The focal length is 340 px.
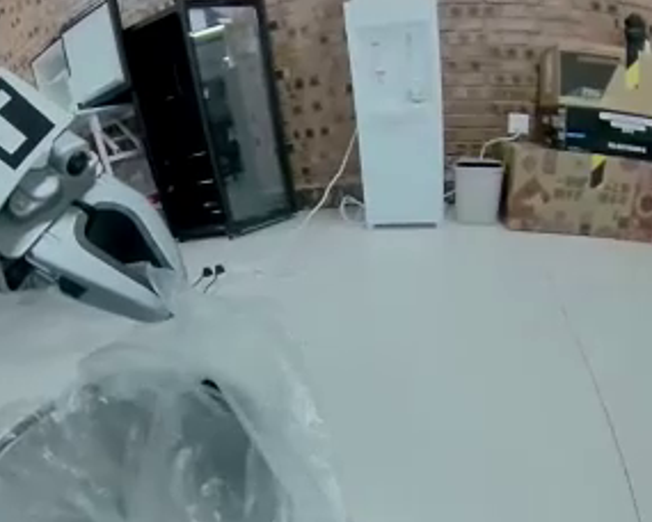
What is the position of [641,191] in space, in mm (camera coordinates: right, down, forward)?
(1144, -339, 1040)

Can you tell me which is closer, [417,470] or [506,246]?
[417,470]

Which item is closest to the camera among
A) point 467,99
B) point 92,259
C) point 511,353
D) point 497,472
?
point 92,259

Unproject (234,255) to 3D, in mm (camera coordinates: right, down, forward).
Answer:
(-368, -30, 1410)

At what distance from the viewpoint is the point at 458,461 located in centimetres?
40.8

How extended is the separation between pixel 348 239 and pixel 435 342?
2.439 feet

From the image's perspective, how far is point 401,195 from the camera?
1.363m

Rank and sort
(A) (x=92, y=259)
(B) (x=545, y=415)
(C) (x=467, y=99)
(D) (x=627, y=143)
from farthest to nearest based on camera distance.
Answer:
1. (C) (x=467, y=99)
2. (D) (x=627, y=143)
3. (B) (x=545, y=415)
4. (A) (x=92, y=259)

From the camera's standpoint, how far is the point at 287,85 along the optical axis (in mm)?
1724

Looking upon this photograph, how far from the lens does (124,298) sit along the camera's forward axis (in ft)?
0.711

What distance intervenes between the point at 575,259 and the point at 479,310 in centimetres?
50.8

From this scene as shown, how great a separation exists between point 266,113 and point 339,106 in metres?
0.343

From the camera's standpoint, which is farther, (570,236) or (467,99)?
(467,99)

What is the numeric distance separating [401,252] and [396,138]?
1.444ft

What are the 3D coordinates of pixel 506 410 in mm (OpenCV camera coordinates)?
(296, 230, 479)

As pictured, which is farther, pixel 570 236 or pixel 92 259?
pixel 570 236

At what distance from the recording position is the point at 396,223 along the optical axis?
55.64 inches

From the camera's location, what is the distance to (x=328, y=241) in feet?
4.505

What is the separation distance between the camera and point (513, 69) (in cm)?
140.0

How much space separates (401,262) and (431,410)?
639 mm

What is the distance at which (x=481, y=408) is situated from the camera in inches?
19.48

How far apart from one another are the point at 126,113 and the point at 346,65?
3.791ft

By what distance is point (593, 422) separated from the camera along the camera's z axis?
16.55 inches
